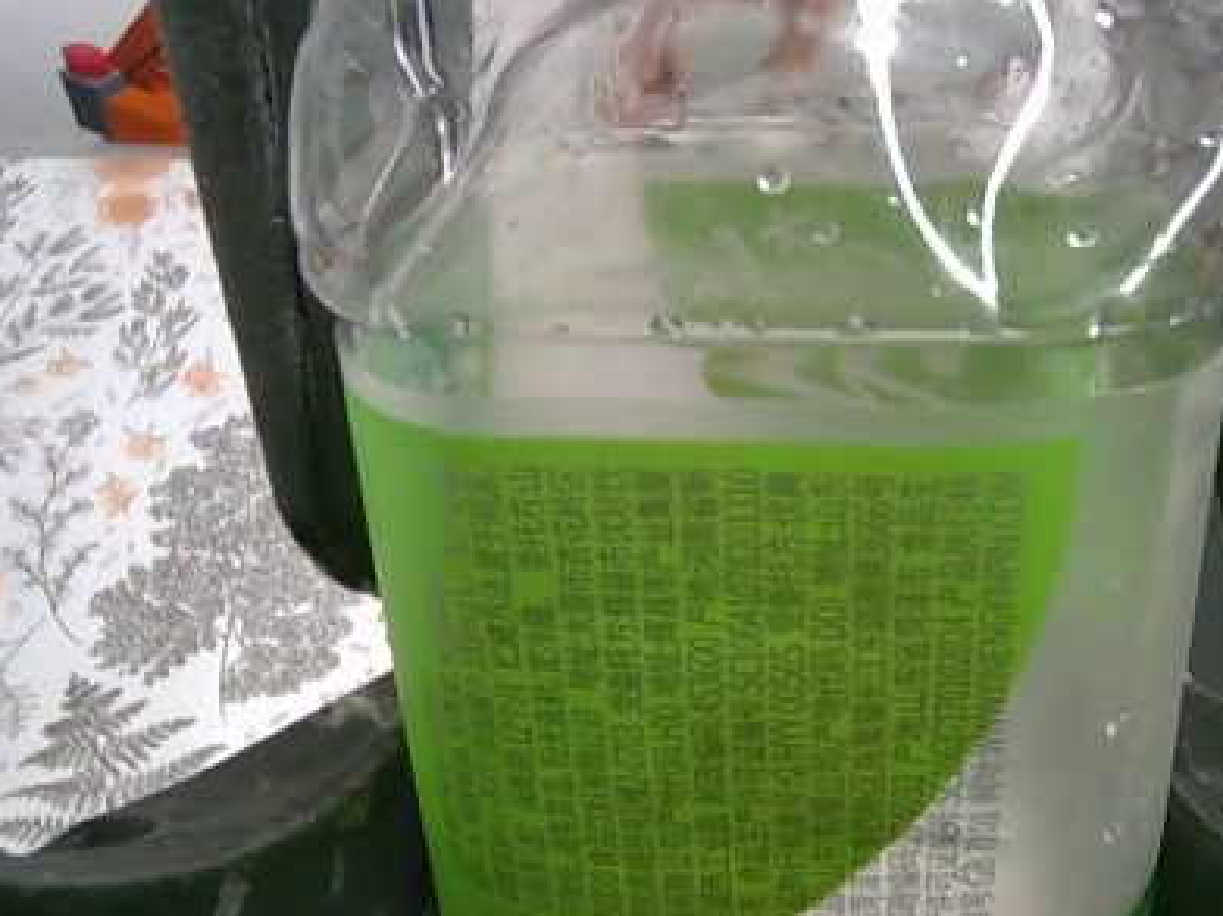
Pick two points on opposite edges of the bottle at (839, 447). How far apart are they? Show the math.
True size ≈ 4.9 cm
Endpoints: (358, 447), (1212, 447)
Apparent size = 1212 - 358 = 854 px
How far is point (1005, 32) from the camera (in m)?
0.064
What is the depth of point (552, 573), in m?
0.066
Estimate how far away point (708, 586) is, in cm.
6.5
